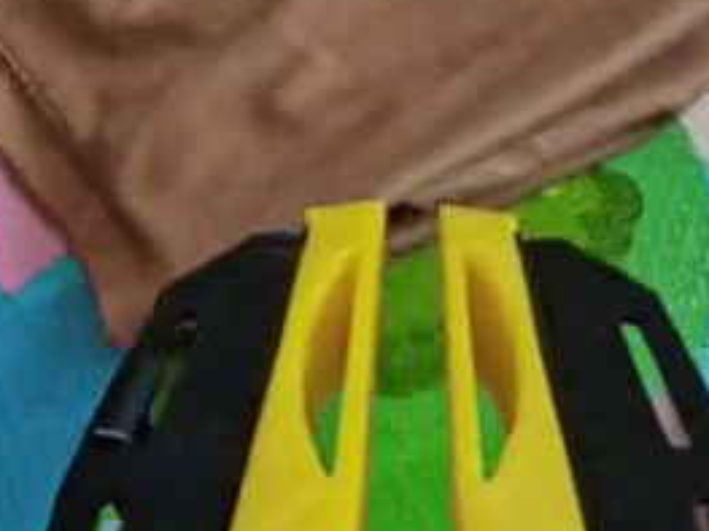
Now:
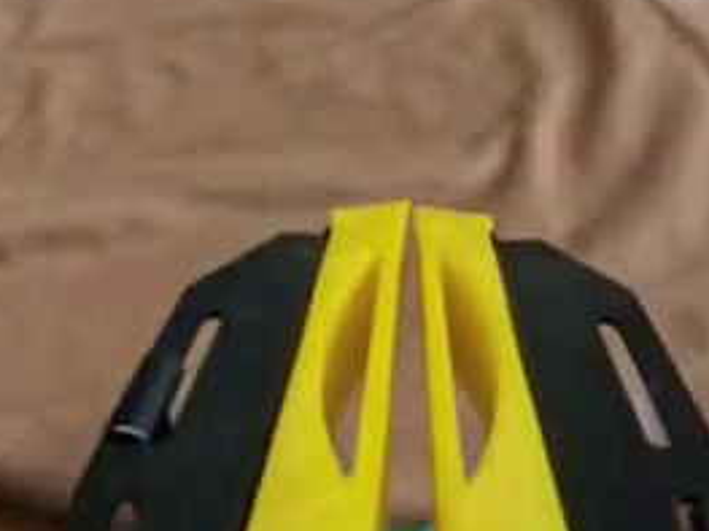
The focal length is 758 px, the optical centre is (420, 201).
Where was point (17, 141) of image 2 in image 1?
[112, 100]
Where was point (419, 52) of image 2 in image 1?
out of view
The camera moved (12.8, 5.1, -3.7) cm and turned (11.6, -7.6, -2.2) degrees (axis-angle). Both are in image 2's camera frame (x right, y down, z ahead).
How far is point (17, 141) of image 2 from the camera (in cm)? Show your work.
Match in image 1: (112, 100)
Lens distortion: too large to triangulate
Depth: about 38.7 cm
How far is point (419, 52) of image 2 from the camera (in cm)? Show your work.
Match in image 1: out of view, so can't triangulate
Depth: about 39.7 cm
